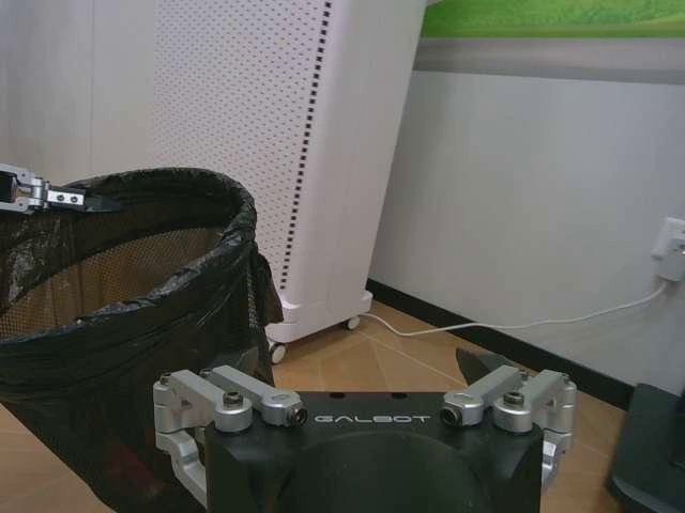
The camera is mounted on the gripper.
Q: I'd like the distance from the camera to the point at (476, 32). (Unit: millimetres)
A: 1044 millimetres
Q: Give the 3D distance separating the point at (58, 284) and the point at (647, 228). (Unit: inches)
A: 41.1 inches
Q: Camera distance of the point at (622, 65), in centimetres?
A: 87.3 centimetres
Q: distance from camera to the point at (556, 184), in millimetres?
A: 978 millimetres
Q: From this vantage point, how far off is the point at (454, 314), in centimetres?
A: 117.2 centimetres
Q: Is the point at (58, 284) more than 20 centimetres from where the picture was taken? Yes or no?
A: yes
